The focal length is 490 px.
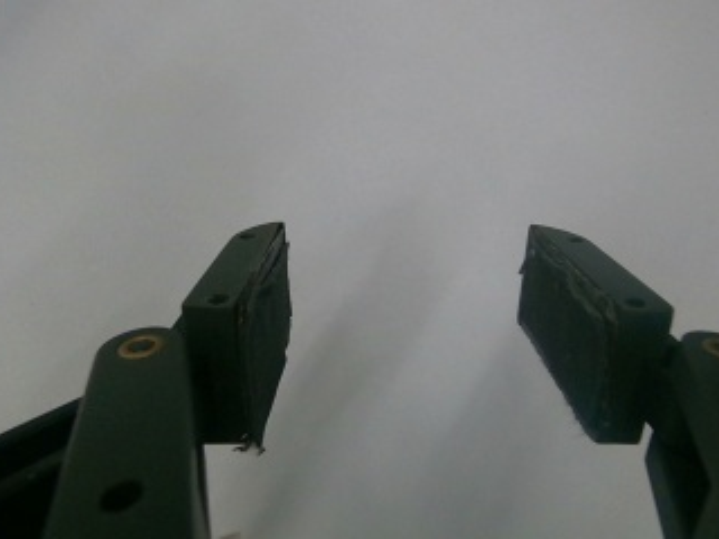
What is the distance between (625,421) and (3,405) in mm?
161

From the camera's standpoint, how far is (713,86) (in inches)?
6.89

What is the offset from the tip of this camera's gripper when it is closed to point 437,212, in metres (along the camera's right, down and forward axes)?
(0.017, -0.014, 0.053)

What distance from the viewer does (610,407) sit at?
0.257 ft

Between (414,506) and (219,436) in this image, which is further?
(414,506)

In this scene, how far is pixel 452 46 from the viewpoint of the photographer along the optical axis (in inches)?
6.83

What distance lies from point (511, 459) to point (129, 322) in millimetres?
123

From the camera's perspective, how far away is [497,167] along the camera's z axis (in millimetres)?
165

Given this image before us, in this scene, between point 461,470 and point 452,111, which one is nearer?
point 461,470

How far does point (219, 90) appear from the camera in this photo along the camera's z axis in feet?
0.545

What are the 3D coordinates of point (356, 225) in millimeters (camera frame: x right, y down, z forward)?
(-1, -14, 159)

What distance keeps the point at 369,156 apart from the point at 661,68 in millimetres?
115

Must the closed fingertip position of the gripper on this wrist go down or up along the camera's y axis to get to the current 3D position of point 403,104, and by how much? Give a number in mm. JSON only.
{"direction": "up", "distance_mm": 52}

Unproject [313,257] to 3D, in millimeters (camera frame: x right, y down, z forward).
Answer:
(-14, -4, 156)

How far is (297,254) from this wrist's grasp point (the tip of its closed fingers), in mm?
56

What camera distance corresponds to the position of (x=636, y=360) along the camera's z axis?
7.5cm

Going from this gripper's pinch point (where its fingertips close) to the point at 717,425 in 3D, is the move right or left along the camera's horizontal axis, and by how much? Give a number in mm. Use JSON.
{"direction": "right", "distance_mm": 36}

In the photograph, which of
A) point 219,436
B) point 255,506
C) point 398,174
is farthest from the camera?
point 398,174

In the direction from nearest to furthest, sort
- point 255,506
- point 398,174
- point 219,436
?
point 219,436
point 255,506
point 398,174

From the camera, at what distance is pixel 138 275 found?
0.500 feet

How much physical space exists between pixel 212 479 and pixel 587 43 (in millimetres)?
195

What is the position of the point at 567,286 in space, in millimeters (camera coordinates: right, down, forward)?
(38, 3, 87)

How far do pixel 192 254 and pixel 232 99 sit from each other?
2.15 inches

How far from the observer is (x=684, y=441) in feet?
0.216

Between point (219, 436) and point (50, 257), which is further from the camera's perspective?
point (50, 257)

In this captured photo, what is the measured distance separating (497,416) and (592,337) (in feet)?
0.253

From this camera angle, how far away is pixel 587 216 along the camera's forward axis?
0.534ft
